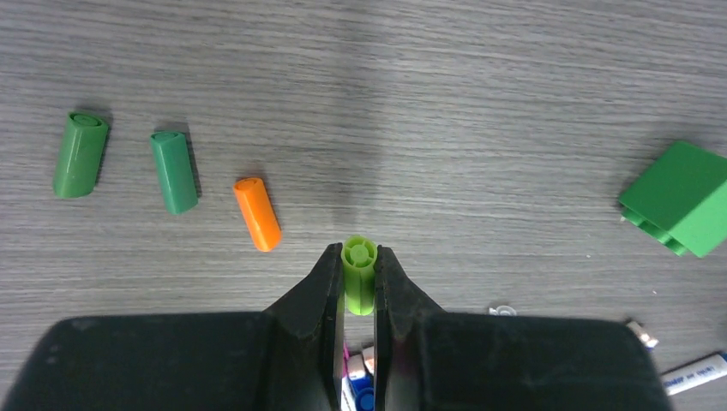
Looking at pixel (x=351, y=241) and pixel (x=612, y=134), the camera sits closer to pixel (x=351, y=241).
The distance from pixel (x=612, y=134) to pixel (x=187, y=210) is 19.0 cm.
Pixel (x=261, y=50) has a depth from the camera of 13.0 cm.
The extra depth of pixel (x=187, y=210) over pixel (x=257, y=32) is 2.0 cm.
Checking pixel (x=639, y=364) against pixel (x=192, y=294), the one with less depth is pixel (x=639, y=364).
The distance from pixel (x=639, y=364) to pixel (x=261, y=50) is 13.4 cm.
